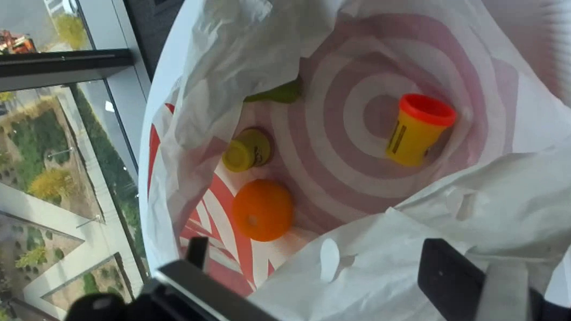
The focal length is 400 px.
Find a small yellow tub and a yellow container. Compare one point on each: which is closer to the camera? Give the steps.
Small yellow tub: pixel (248, 150), depth ≈ 45.5 cm
Yellow container: pixel (404, 137), depth ≈ 38.5 cm
Comparison: 38.5 < 45.5
Closer to the camera: yellow container
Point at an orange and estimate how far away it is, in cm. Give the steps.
Location: (263, 209)
Edge pixels: (231, 210), (293, 210)
Apparent size = 293 - 231 = 62 px
True size ≈ 7.7 cm
Depth = focal length * true size / apparent size = 400 * 7.7 / 62 = 49.7 cm
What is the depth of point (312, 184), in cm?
47.6
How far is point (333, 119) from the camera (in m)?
0.44
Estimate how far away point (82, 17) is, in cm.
159.8
